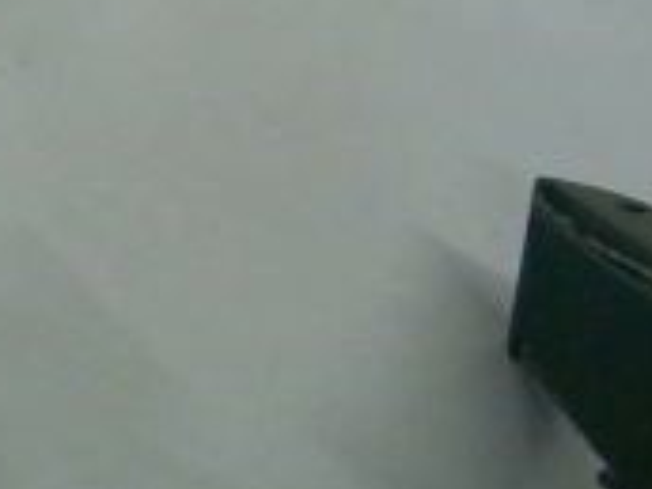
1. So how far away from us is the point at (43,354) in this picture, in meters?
Estimated at 0.107 meters.
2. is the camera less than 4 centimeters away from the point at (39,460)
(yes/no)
no
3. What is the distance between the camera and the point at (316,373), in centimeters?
Somewhere near 11.5 centimeters.
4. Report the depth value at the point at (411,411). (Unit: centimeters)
I'd estimate 11.6 centimeters.
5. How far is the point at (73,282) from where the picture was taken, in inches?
I'd estimate 4.4 inches.
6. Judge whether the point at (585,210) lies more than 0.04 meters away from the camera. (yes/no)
yes
